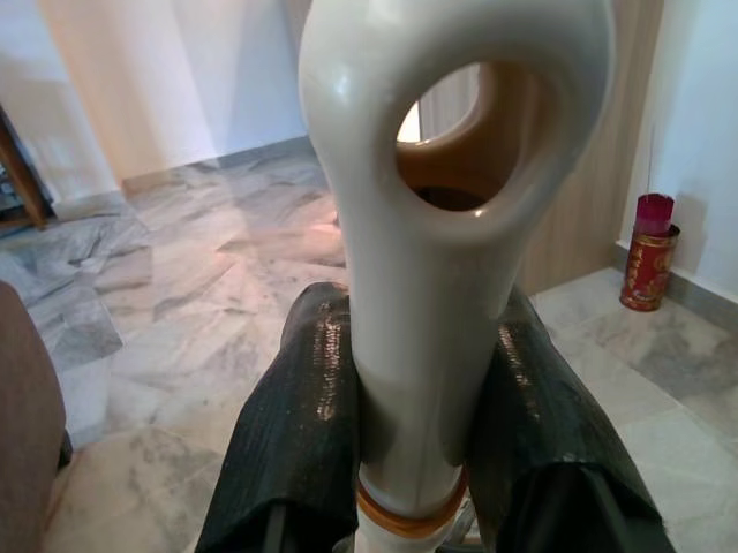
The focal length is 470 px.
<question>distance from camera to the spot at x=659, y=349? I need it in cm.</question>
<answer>approx. 109.9cm</answer>
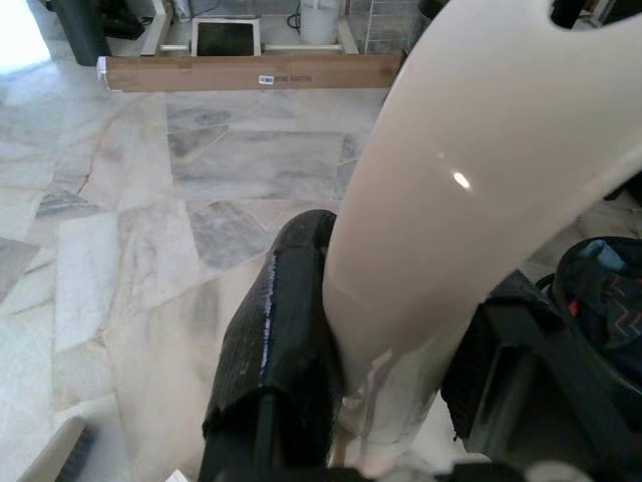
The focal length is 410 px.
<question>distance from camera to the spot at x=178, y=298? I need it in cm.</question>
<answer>approx. 86.8cm</answer>
